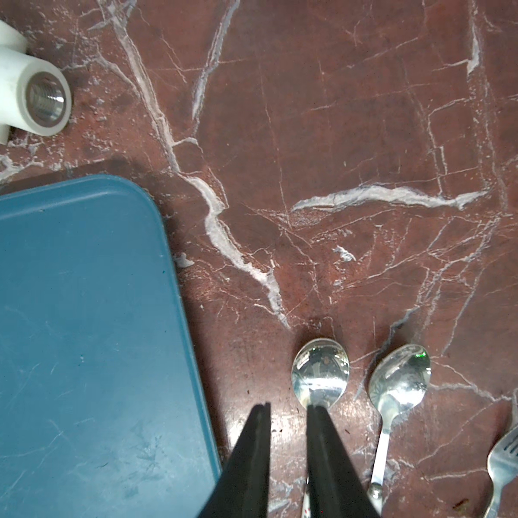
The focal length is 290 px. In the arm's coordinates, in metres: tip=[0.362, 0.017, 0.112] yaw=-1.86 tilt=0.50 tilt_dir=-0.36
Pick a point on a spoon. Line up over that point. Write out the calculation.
Spoon: at (320, 369)
Spot straight below the gripper: (289, 421)
Offset right in the image ≈ 0.021 m
Offset up in the image ≈ -0.008 m, ignoring height (the point only appears above the landing spot because of the viewpoint)
Image right, in the arm's axes = (cos(yaw), sin(yaw)) = (cos(-1.86), sin(-1.86)) = (-0.285, -0.958)
Image up, in the arm's axes = (-sin(yaw), cos(yaw)) = (0.958, -0.285)
Move = offset right × image right + offset up × image up = 0.021 × (-0.285, -0.958) + (-0.008) × (0.958, -0.285) = (-0.014, -0.018) m
Goal = tip + move = (0.362, 0.017) + (-0.014, -0.018) = (0.348, -0.001) m
Length of the move = √((-0.014)² + (-0.018)²) = 0.023 m
Lined up before the move (within 0.02 m)? 0.023 ≥ 0.02, so no
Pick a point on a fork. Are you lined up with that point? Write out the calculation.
Fork: at (510, 452)
Spot straight below the gripper: (289, 421)
Offset right in the image ≈ 0.156 m
Offset up in the image ≈ -0.069 m
Image right, in the arm's axes = (cos(yaw), sin(yaw)) = (cos(-1.86), sin(-1.86)) = (-0.285, -0.958)
Image up, in the arm's axes = (-sin(yaw), cos(yaw)) = (0.958, -0.285)
Move = offset right × image right + offset up × image up = 0.156 × (-0.285, -0.958) + (-0.069) × (0.958, -0.285) = (-0.111, -0.130) m
Goal = tip + move = (0.362, 0.017) + (-0.111, -0.130) = (0.251, -0.113) m
Length of the move = √((-0.111)² + (-0.130)²) = 0.171 m
Lined up (within 0.02 m)? 0.171 ≥ 0.02, so no
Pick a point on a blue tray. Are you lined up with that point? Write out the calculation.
Blue tray: at (44, 412)
Spot straight below the gripper: (289, 421)
Offset right in the image ≈ -0.149 m
Offset up in the image ≈ -0.041 m, ignoring height (the point only appears above the landing spot because of the viewpoint)
Image right, in the arm's axes = (cos(yaw), sin(yaw)) = (cos(-1.86), sin(-1.86)) = (-0.285, -0.958)
Image up, in the arm's axes = (-sin(yaw), cos(yaw)) = (0.958, -0.285)
Move = offset right × image right + offset up × image up = -0.149 × (-0.285, -0.958) + (-0.041) × (0.958, -0.285) = (0.003, 0.154) m
Goal = tip + move = (0.362, 0.017) + (0.003, 0.154) = (0.365, 0.171) m
Length of the move = √(0.003² + 0.154²) = 0.154 m
Lined up (within 0.02 m)? 0.154 ≥ 0.02, so no
